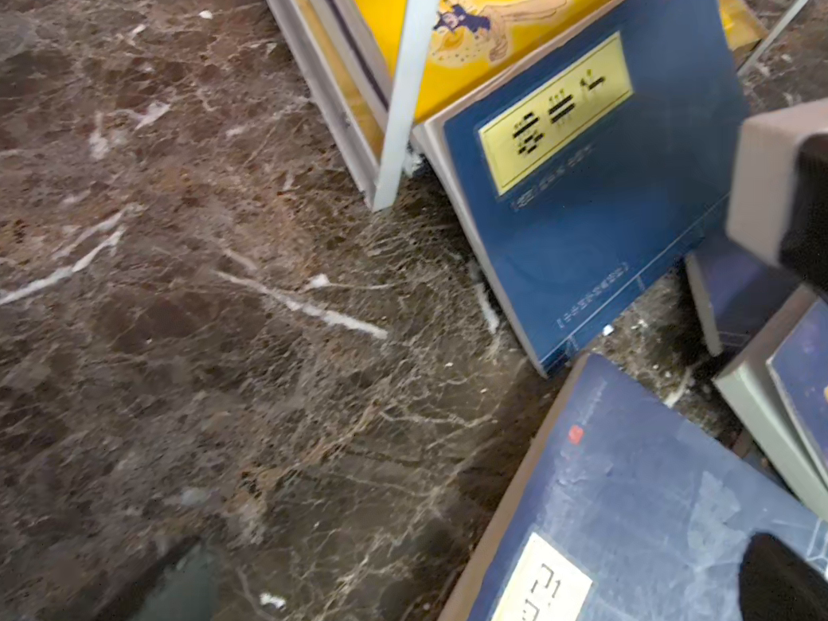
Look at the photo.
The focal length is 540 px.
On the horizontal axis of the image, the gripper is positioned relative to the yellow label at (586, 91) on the left.
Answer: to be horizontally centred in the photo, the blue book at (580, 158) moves left.
